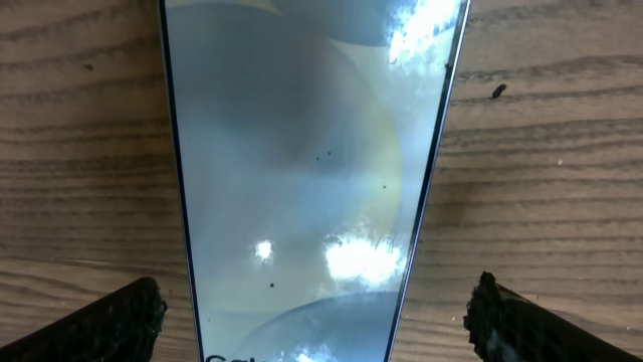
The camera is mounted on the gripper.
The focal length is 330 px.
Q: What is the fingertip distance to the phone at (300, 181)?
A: 34 millimeters.
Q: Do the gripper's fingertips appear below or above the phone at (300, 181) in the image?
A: Below.
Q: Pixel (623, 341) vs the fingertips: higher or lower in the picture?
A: Lower.
